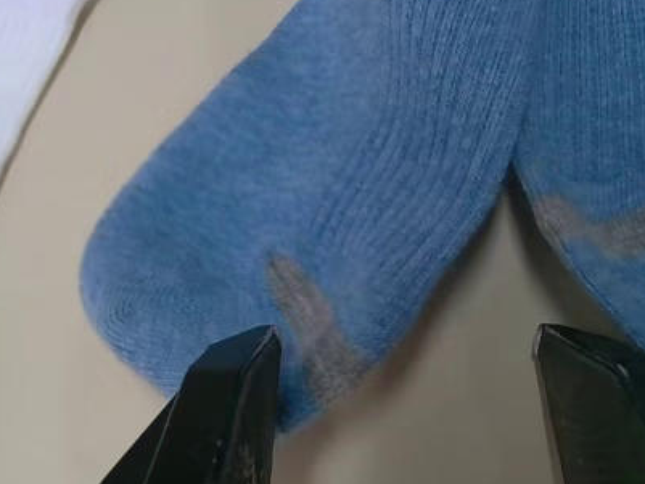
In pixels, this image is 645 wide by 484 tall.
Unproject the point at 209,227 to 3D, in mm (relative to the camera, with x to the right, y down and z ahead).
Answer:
(-20, -2, 116)

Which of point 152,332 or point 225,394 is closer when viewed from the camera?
point 225,394

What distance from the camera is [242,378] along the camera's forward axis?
0.246 feet

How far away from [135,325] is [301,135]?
0.146 ft

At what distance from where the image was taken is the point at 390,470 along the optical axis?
0.099 meters

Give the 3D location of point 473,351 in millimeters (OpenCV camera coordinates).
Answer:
(25, 18, 102)

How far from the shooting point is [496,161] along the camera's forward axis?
0.100 metres

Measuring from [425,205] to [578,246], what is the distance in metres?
0.024

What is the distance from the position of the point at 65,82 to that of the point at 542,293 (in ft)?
0.505

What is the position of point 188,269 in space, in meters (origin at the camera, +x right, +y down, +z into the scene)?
(-0.023, 0.005, 0.112)

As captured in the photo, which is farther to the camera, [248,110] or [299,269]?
[248,110]

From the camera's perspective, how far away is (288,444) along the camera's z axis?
107mm

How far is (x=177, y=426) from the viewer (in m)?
0.068

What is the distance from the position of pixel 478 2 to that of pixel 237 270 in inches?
2.39

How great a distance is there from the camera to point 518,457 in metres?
0.093

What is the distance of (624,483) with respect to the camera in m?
0.065

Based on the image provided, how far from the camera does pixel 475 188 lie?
0.099 metres

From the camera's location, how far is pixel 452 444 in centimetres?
9.8

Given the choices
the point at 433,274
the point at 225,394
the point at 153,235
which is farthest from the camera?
the point at 153,235

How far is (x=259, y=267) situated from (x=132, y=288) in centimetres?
2.3

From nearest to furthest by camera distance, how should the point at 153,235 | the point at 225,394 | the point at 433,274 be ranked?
the point at 225,394
the point at 433,274
the point at 153,235

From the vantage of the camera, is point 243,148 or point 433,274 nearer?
point 433,274
